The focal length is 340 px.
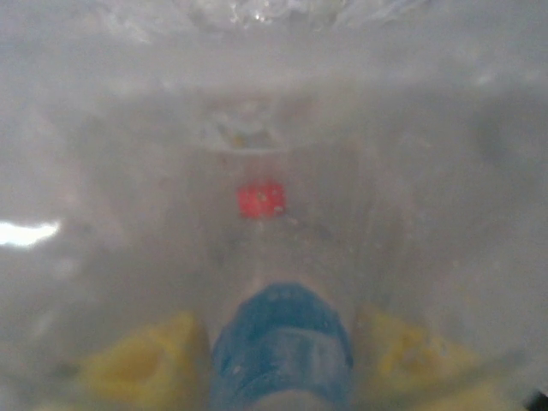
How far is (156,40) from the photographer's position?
22.9 centimetres
